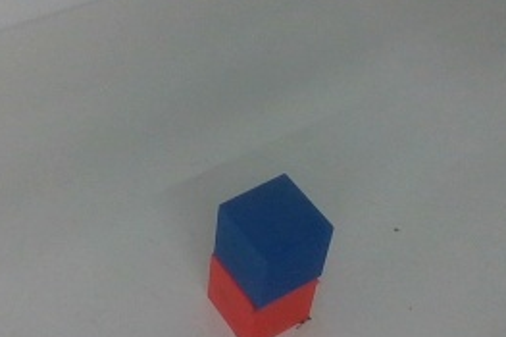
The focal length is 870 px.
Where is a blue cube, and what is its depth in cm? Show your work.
Pixel: (276, 232)
Opposite edges: (239, 196), (306, 282)
Apparent span = sqrt((306 - 239)**2 + (282 - 196)**2) = 109 px
True span ~ 6.9 cm
Distance = focal length * true span / apparent span = 870 * 6.9 / 109 = 55.1 cm
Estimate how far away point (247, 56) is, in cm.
76.4
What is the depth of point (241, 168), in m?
0.679
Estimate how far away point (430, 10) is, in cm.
81.3
